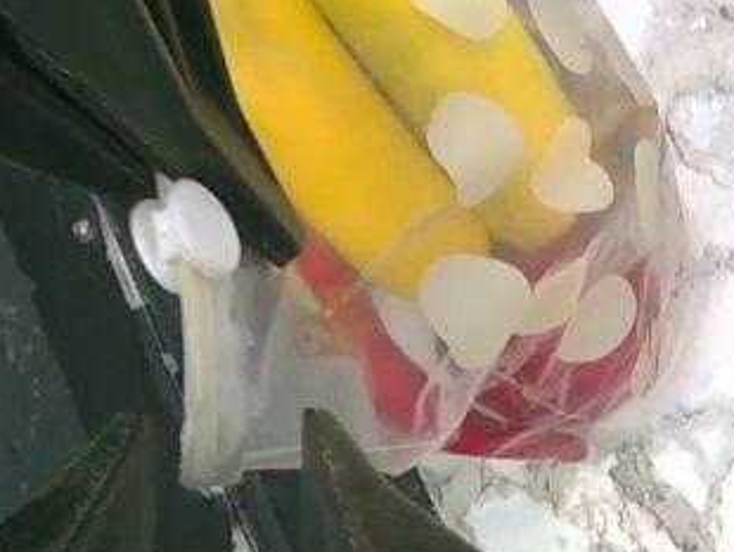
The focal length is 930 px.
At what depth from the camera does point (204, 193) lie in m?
0.145

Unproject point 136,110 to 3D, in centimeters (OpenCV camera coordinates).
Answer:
(-3.3, -2.3, 12.9)

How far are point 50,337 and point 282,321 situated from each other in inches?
13.29

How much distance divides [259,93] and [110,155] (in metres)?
0.053

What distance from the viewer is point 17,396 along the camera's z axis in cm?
47.5

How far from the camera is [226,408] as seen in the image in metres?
0.142

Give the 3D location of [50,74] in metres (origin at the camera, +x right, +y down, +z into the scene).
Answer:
(-0.043, -0.027, 0.123)

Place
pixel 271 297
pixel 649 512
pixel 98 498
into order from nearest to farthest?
pixel 98 498 < pixel 271 297 < pixel 649 512

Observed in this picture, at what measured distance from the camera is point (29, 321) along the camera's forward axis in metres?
0.470

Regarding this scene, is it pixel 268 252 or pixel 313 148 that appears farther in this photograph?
pixel 313 148

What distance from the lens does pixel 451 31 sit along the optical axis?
20.0 centimetres

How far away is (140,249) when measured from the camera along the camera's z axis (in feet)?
0.455

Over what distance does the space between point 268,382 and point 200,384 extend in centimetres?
1.9

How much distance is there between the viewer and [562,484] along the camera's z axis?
37.1cm

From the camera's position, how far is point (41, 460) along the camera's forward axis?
469mm

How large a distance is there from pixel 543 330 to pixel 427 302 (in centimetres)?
4.7

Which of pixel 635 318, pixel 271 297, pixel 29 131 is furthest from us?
pixel 635 318

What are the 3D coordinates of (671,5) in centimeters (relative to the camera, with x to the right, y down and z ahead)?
(11.0, -9.9, 35.6)

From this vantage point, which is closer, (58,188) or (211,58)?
(211,58)

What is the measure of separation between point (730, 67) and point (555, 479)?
0.166m

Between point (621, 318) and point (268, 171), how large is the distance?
0.135 m

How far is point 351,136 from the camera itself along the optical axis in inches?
7.51
